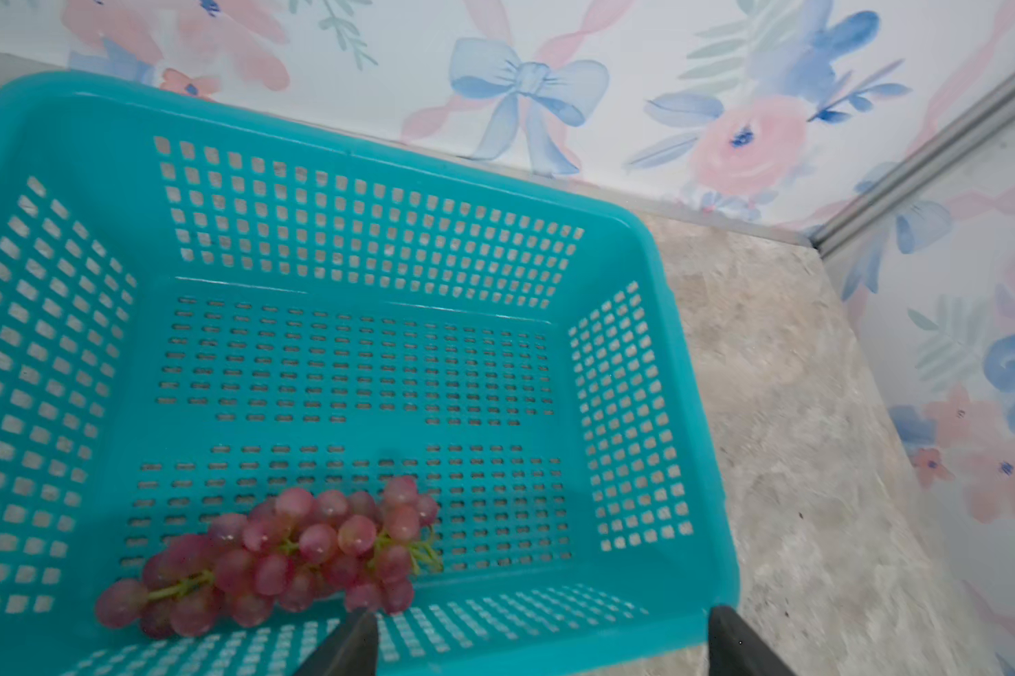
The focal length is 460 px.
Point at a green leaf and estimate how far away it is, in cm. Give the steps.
Location: (717, 49)
Edges: (686, 56), (744, 42)
Apparent size = √((744 - 686)² + (56 - 42)²) = 60 px
Physical size ≈ 5.3 cm
Distance = focal length × physical size / apparent size = 460 × 5.3 / 60 = 40.6 cm
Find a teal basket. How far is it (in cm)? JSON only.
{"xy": [218, 304], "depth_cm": 29.4}
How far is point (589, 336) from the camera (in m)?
0.363
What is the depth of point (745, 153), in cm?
52.3
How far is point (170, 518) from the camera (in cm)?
24.5
